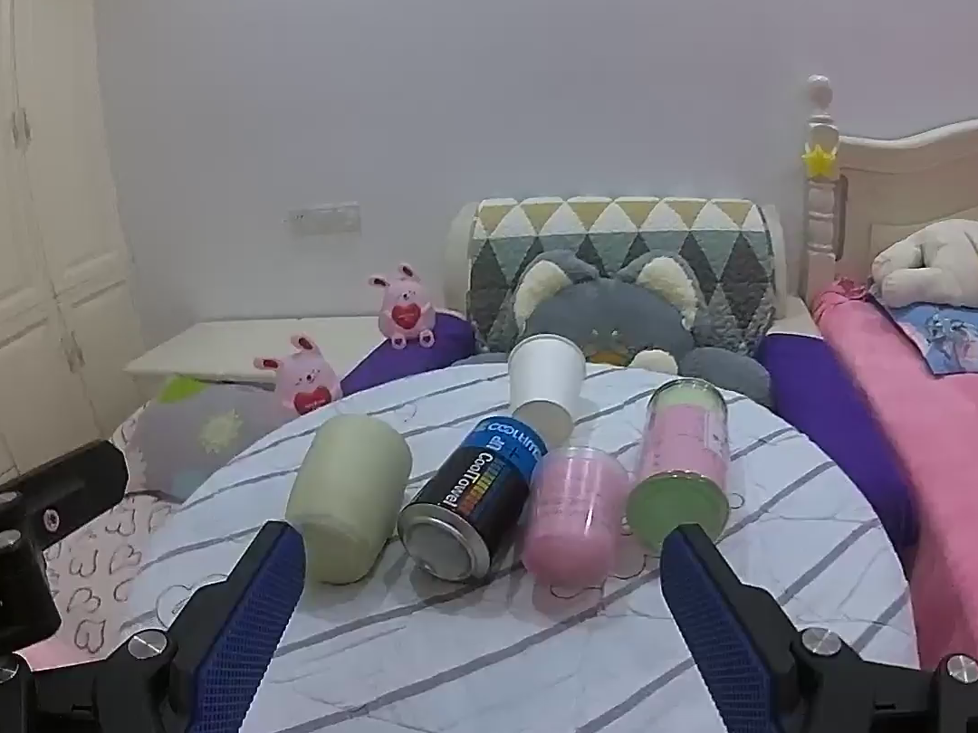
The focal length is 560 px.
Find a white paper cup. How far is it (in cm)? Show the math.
Pixel: (547, 365)
Endpoints: (509, 390), (580, 390)
Size in pixels = 580 - 509 = 71 px
True size ≈ 5.9 cm
Depth = focal length × true size / size in pixels = 560 × 5.9 / 71 = 46.5 cm
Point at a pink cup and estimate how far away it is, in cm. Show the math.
Pixel: (578, 499)
Endpoints: (561, 586), (588, 448)
Size in pixels = √((588 - 561)² + (586 - 448)²) = 141 px
True size ≈ 8.6 cm
Depth = focal length × true size / size in pixels = 560 × 8.6 / 141 = 34.2 cm
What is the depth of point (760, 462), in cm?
40.4
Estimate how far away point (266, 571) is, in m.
0.095
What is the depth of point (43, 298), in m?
1.443
